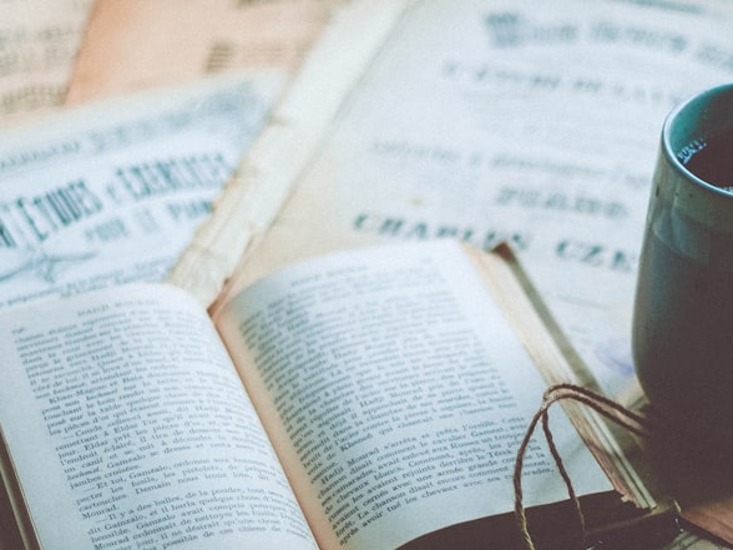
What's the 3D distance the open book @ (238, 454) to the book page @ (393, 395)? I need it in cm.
5.7 cm.
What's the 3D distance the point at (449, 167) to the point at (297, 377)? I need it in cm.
16.9 cm.
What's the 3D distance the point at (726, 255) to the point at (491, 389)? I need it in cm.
10.5 cm.
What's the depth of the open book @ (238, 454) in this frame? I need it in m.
0.572 m.
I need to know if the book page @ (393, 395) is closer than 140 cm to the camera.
Yes.
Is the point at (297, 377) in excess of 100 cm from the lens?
No.
